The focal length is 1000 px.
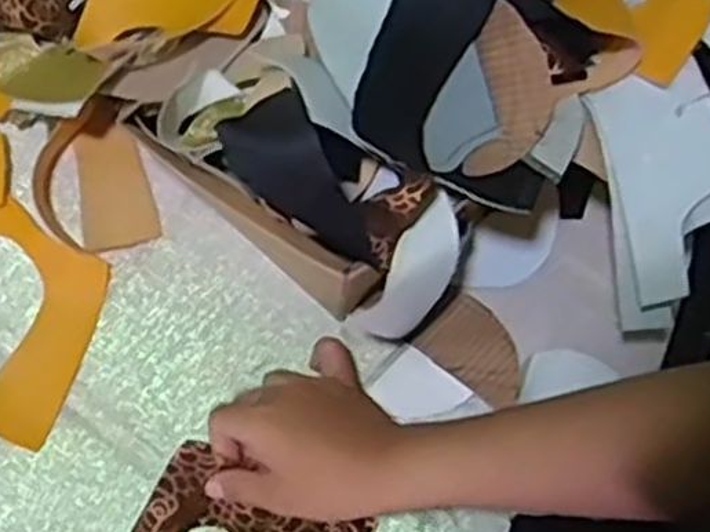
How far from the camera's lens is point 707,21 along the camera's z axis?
1.779 feet

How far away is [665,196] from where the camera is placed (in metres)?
0.543

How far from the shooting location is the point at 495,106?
0.540 metres

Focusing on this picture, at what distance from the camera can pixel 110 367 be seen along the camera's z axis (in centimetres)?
61.3

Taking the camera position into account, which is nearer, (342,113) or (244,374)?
(342,113)

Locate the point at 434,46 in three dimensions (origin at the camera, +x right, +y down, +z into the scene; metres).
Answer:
(0.042, -0.116, 0.532)

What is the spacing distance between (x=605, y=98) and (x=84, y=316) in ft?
1.103

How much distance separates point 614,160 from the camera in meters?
0.552

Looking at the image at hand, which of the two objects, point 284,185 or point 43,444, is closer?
point 284,185

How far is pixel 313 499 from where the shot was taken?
521mm

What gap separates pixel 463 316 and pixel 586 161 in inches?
5.00

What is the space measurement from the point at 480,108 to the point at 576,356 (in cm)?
17.6

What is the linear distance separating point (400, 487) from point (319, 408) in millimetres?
61

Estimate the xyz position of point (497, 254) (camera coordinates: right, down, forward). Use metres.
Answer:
(0.090, -0.007, 0.644)

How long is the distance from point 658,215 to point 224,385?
272 millimetres

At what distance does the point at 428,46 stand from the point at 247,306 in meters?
0.202

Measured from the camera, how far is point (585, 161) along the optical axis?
55.3 centimetres

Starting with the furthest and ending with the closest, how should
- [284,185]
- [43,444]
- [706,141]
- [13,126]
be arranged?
[13,126] → [43,444] → [706,141] → [284,185]

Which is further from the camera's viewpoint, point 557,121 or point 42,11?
point 42,11

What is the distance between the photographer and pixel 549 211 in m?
0.651

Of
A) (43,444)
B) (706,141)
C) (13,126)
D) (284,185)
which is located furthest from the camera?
(13,126)

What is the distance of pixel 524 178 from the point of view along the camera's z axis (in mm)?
528

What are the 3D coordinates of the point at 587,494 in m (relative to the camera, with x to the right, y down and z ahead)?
(0.110, 0.108, 0.479)
